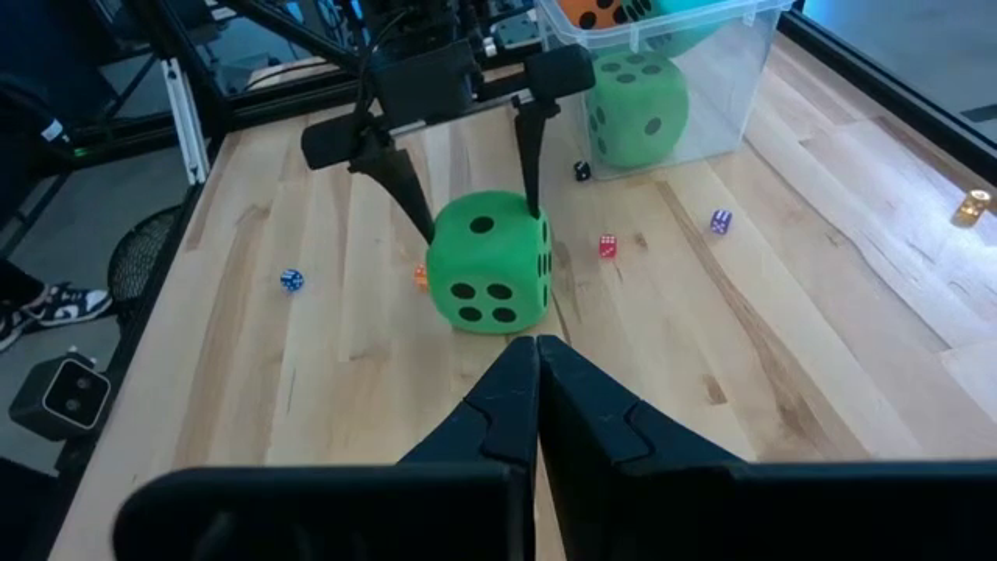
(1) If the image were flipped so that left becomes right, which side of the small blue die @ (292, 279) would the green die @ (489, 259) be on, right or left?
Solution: left
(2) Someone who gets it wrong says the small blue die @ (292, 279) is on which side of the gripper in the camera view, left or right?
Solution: right
